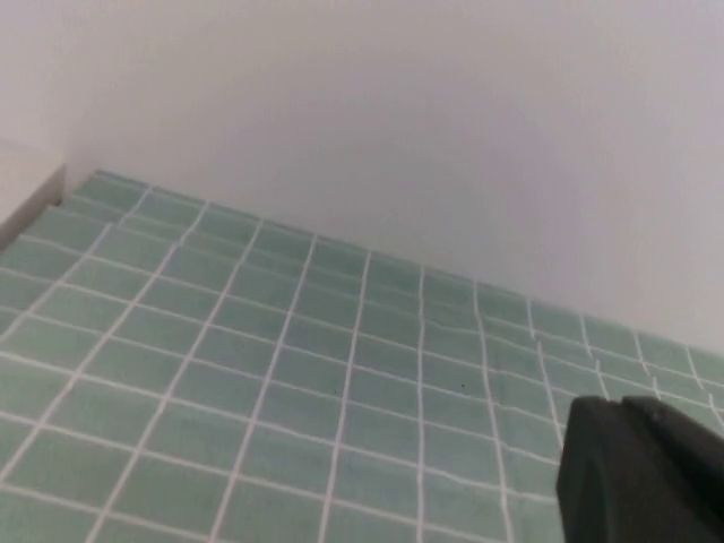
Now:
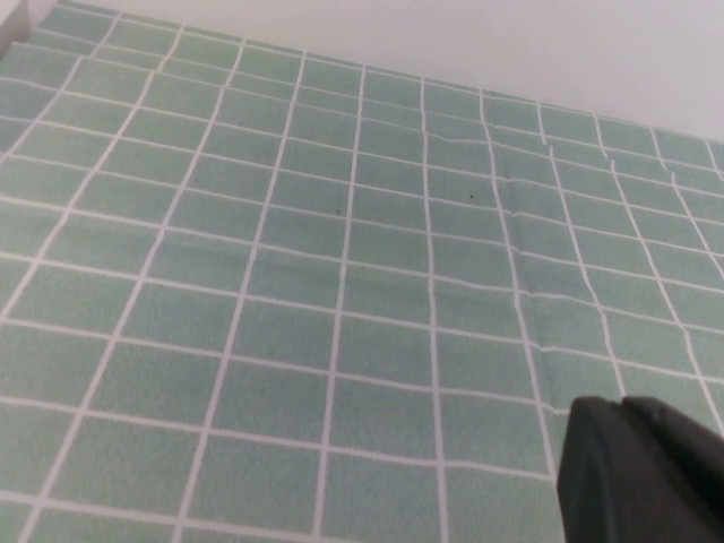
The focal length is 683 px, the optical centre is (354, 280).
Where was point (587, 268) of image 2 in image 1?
hidden
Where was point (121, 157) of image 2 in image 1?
[134, 324]
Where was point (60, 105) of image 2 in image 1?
[83, 269]
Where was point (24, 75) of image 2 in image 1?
[54, 238]
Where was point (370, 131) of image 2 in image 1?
[370, 313]
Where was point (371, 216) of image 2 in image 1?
[366, 399]
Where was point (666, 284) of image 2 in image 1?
hidden
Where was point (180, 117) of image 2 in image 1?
[194, 288]
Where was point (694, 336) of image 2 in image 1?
out of view
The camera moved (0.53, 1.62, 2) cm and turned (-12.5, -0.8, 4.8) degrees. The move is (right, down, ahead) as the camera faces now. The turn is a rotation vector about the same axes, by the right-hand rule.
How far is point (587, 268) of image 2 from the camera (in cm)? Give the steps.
Same point in image 1: hidden, so can't triangulate
Depth ~ 37.2 cm
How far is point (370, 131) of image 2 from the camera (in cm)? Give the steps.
Same point in image 1: (370, 313)
Lens distortion: small
With the camera's turn undone = (370, 313) rotated by (12.5, 0.8, -4.8) degrees = (376, 161)
Shift in y = 161 - 131 = 30 px
Pixels from centre = 161 - 280 = -119 px
Depth = (focal length * move down - pixels from centre * move ahead) / shift = (683 * 1.62 - (-119) * 2) / 30 = (1106.46 - (-238)) / 30 = 1344.46 / 30 = 44.8 cm
